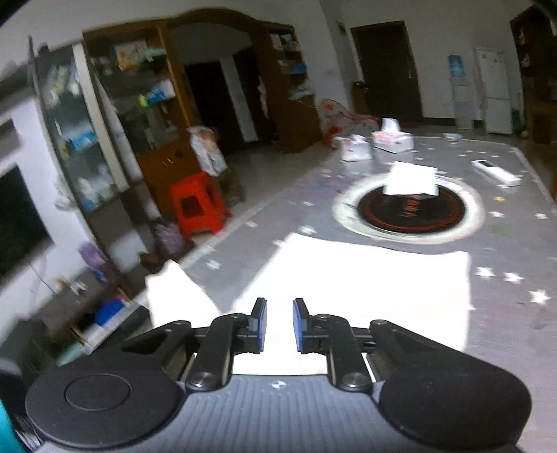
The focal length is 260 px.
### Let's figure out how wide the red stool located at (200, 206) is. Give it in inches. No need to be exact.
~17 inches

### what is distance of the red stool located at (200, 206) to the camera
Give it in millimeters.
~2022 millimeters

